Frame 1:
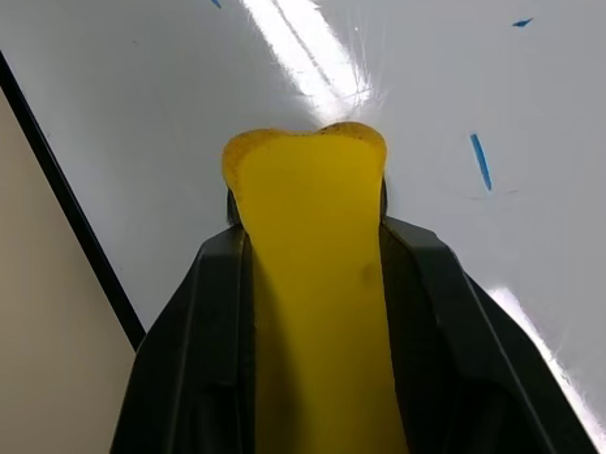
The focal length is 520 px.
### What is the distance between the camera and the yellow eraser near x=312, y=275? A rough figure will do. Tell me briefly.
About 0.09 meters from the camera.

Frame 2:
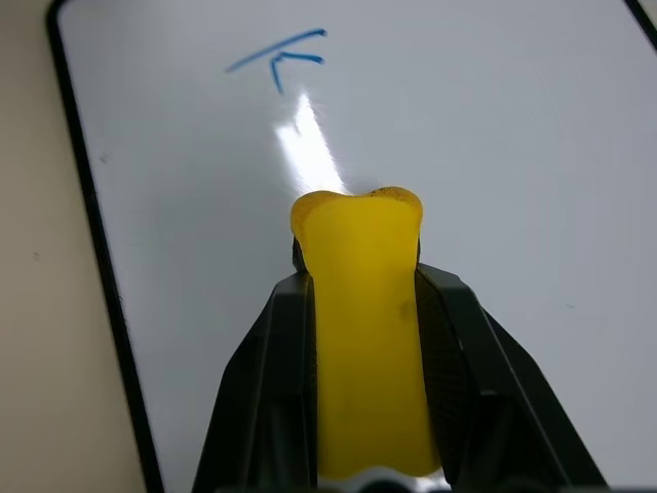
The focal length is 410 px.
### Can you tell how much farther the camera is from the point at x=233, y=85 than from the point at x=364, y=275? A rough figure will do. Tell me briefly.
About 0.08 meters further away.

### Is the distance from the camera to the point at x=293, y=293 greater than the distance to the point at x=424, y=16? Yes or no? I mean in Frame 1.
No

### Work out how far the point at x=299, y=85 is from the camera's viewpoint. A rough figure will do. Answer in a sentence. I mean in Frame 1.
That's 0.15 meters.

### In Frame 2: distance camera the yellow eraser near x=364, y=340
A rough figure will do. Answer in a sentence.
It's 0.09 meters away.

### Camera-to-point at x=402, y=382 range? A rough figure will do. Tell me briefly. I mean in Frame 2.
Looks like 0.08 meters.

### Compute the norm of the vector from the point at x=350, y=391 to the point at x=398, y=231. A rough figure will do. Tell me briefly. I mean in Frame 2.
Roughly 0.04 meters.

